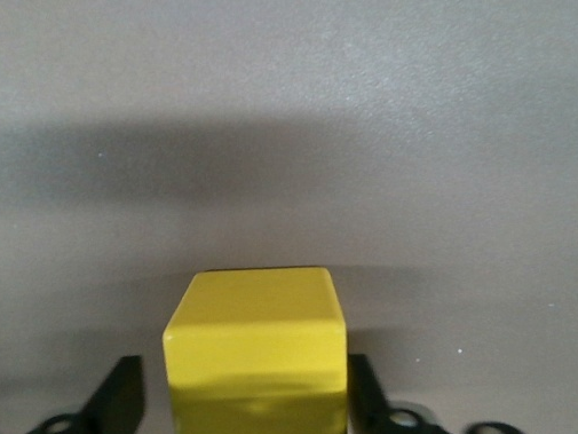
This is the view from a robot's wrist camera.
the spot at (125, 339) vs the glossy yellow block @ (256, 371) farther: spot at (125, 339)
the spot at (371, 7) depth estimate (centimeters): 14.7
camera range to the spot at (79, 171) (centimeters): 15.7
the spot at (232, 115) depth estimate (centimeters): 15.4
